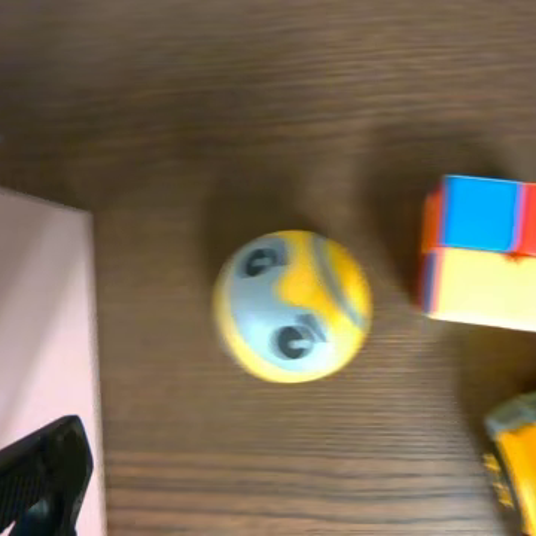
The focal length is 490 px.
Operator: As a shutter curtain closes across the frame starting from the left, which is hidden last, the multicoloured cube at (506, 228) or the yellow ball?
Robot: the multicoloured cube
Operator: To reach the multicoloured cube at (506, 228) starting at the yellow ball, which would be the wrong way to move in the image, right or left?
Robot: left
